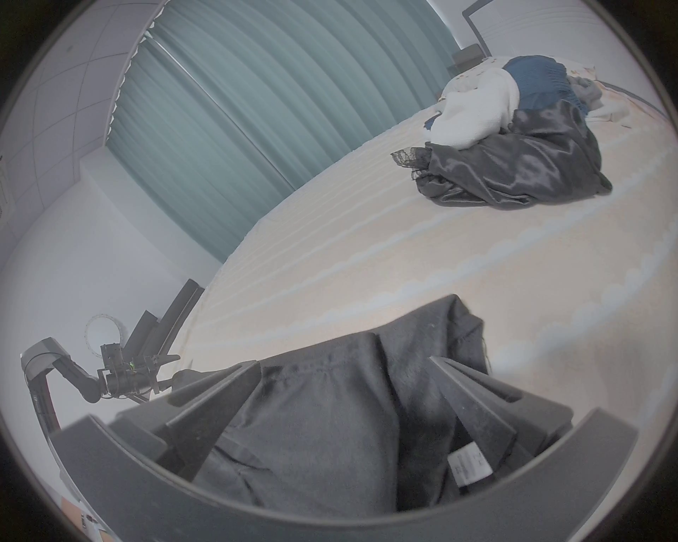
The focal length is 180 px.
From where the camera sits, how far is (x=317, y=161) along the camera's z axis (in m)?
1.325

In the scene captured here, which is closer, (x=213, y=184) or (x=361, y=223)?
(x=361, y=223)

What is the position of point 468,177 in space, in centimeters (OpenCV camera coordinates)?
(13.5, -9.7, 15.2)

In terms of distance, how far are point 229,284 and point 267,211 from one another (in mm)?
1319

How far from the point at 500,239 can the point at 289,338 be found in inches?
9.64

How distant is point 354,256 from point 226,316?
1.220 feet

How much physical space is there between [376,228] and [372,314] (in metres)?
0.134

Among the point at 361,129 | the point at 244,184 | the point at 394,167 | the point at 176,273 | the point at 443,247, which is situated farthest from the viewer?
the point at 176,273

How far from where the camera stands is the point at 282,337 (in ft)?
0.730

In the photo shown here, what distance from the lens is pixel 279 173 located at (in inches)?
55.72

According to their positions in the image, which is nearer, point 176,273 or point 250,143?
point 250,143

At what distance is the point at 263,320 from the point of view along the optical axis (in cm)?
28.0

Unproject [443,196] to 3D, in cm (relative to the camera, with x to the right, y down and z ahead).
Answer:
(12.3, -8.7, 18.8)

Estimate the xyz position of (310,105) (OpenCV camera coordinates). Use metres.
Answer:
(-0.198, -1.177, 1.014)

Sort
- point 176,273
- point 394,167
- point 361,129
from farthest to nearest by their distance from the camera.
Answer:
point 176,273 → point 361,129 → point 394,167

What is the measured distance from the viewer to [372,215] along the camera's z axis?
0.284 metres

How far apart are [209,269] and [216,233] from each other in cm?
56.3

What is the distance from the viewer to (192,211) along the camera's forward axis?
172.5cm

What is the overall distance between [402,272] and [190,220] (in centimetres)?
256.9

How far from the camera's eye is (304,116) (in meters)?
1.074

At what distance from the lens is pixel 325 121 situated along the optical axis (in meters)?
1.097

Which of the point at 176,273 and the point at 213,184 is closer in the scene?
the point at 213,184

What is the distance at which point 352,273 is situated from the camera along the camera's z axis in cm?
22.0
